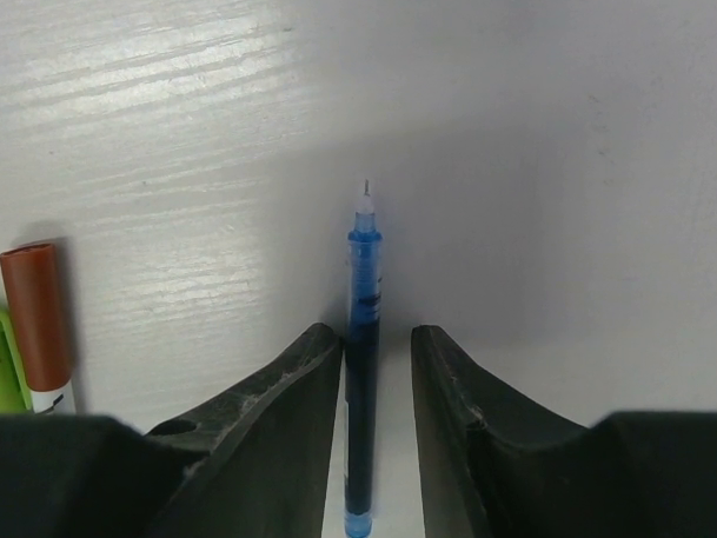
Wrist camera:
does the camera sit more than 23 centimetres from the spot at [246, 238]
no
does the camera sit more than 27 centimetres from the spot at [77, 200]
no
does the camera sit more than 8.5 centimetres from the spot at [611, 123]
yes
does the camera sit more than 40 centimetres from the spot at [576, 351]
no
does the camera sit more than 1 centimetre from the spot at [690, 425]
yes
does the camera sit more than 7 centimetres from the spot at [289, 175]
yes
